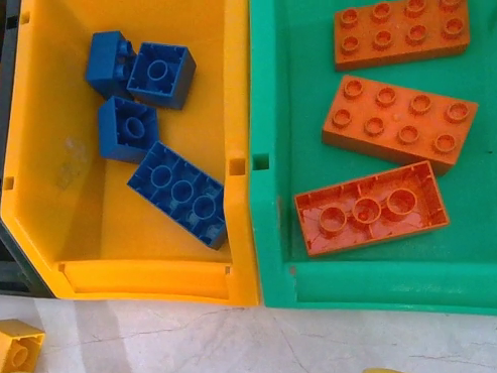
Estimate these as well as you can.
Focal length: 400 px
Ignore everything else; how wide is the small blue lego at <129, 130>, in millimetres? Around 36mm across.
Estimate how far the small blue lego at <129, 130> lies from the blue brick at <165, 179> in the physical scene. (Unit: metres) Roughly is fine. Around 0.04m.
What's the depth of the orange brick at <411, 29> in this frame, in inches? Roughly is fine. 8in or so.
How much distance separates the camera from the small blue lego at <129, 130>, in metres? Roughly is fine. Roughly 0.23m from the viewpoint.
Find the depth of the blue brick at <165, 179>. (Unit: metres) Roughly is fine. Maybe 0.23m.
